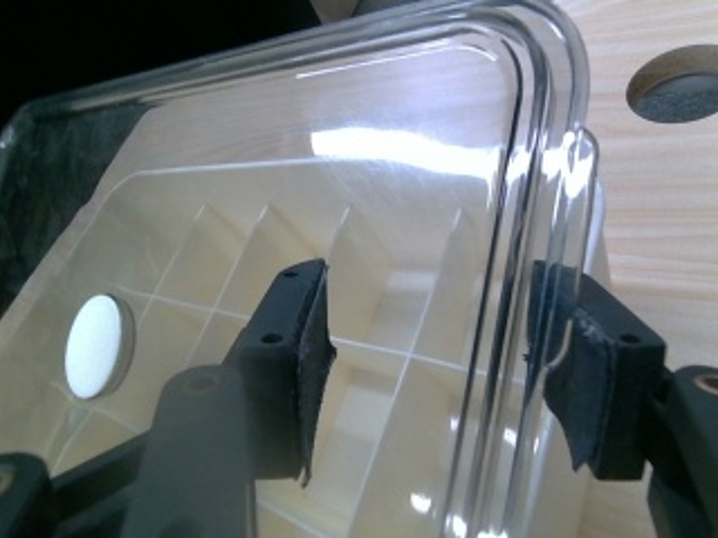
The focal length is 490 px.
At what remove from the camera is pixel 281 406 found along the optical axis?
0.239 ft

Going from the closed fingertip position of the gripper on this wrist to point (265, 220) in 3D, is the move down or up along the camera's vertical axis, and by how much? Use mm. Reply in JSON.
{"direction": "up", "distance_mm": 30}

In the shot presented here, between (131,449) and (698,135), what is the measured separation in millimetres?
241

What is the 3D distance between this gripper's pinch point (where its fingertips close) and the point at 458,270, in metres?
0.068

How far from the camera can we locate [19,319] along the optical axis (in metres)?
0.267

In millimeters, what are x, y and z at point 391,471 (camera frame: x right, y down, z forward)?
(11, 69, 165)

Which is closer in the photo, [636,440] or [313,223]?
[636,440]

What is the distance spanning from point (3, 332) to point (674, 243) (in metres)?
0.324

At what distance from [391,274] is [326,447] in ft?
0.278

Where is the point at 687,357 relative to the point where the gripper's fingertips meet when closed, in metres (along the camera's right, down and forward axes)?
(0.103, 0.025, 0.055)

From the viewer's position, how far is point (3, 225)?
265 millimetres

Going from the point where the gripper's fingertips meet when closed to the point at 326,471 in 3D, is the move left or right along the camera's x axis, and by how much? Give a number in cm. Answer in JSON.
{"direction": "left", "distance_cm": 2.9}

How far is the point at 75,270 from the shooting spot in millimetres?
279

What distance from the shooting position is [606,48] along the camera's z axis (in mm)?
256

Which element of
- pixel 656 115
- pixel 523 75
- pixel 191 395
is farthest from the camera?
pixel 656 115

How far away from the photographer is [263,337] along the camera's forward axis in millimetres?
74

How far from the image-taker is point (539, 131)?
85 mm

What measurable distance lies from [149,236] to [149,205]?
17 millimetres

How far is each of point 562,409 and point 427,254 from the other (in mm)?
138

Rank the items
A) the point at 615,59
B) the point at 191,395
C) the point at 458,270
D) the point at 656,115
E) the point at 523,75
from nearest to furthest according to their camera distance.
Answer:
the point at 191,395 < the point at 523,75 < the point at 458,270 < the point at 656,115 < the point at 615,59

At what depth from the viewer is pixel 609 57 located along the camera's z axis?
0.252 meters

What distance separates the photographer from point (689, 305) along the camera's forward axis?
17.5cm

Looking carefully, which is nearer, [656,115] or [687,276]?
[687,276]

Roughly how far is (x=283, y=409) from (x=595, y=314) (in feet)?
0.166

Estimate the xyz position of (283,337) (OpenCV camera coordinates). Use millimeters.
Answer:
(-11, 10, 73)

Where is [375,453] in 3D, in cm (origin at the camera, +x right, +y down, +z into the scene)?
(0.6, 6.1, 16.1)

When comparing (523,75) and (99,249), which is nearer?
(523,75)
